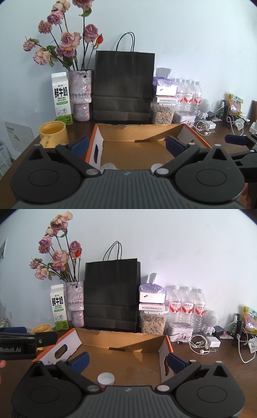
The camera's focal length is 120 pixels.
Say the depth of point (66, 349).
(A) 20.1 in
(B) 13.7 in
B
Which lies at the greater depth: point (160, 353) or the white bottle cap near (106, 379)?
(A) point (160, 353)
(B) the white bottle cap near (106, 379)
A
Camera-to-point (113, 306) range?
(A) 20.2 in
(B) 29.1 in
A
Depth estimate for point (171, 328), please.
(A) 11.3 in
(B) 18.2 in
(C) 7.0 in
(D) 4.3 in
B
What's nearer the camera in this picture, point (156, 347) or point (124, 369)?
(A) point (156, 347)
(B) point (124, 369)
B
